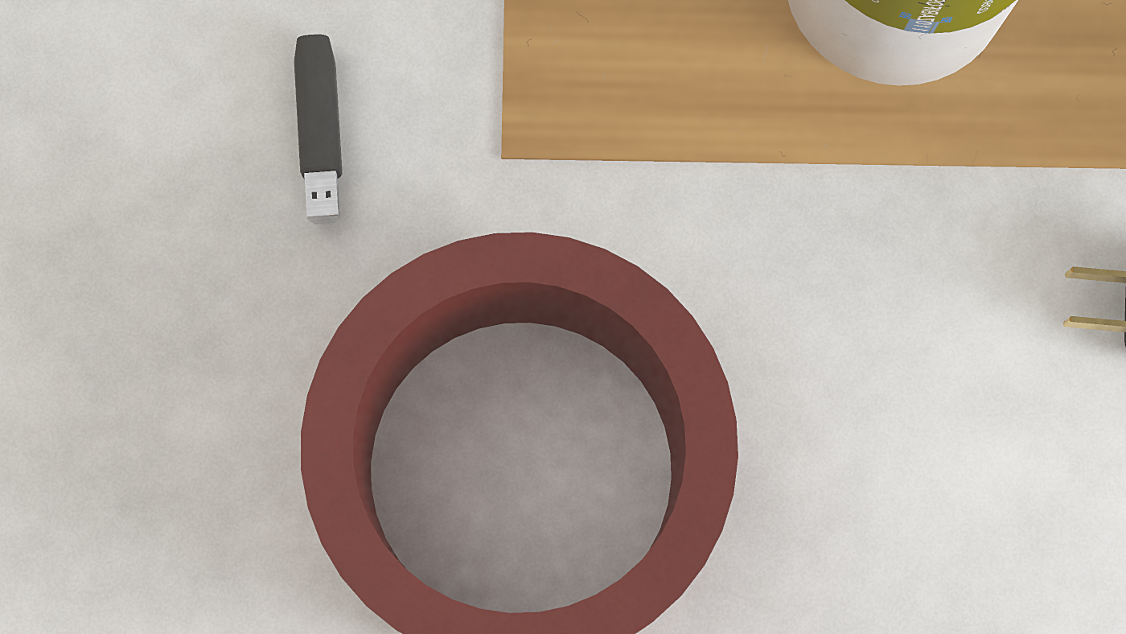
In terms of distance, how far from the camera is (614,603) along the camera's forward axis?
1.402 ft

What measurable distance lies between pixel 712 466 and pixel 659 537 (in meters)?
0.02

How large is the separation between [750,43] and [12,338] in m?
0.21

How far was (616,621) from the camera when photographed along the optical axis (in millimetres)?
427

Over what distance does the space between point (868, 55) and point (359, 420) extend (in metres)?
0.16

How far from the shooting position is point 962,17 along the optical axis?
45.3 centimetres

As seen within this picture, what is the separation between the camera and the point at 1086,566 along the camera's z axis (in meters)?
0.48

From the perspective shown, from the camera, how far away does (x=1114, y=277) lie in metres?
0.48

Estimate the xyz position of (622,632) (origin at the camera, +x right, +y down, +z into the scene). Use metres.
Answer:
(0.013, 0.071, 0.426)

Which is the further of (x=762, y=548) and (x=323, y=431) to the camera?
(x=762, y=548)

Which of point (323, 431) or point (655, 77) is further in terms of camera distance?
point (655, 77)

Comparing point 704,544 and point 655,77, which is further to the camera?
point 655,77

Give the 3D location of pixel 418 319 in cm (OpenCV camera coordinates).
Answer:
(-3.4, 0.1, 44.3)

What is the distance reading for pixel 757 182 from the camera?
1.631 feet

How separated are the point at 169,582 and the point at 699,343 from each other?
0.15 m

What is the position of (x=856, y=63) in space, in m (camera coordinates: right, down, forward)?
(0.076, -0.066, 0.494)

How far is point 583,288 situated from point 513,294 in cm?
2.1

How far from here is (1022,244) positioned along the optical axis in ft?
1.62

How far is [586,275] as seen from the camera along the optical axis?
0.44 metres

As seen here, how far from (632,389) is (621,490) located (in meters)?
0.03

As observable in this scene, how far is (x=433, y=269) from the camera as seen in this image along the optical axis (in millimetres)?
442
